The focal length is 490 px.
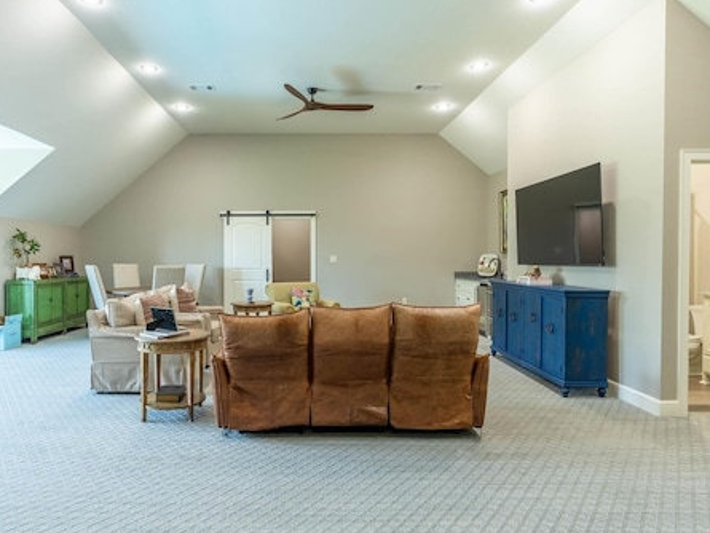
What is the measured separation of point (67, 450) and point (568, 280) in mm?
4904

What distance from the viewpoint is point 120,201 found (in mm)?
8858

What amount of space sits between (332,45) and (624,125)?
113 inches

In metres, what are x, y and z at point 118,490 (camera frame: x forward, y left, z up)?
(2.56, 1.31, -1.24)

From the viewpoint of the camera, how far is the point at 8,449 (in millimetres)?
3038

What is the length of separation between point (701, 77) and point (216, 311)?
591cm

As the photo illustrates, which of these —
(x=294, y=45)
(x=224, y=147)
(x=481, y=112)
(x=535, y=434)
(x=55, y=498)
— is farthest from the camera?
(x=224, y=147)

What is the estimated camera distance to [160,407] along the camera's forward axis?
12.1 feet

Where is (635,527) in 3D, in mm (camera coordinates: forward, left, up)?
(2477, -1315, -1239)

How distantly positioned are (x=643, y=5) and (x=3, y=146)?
7.14 metres

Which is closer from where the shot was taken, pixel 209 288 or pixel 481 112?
pixel 481 112

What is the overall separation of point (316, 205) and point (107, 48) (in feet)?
15.4

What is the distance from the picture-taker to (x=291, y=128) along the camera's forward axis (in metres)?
8.64

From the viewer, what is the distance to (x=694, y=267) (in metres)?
5.90

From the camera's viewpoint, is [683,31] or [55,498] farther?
[683,31]

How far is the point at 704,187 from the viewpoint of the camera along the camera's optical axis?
233 inches

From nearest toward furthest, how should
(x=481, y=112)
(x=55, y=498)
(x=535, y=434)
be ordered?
(x=55, y=498)
(x=535, y=434)
(x=481, y=112)

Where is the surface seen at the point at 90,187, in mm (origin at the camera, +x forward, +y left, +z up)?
(7700, 4445, 1323)

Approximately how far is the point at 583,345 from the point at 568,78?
2.79 meters

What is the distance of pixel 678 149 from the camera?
417 centimetres

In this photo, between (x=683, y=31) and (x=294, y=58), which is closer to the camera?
(x=683, y=31)

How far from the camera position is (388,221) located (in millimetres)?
9313

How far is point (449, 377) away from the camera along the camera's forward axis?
3.52m
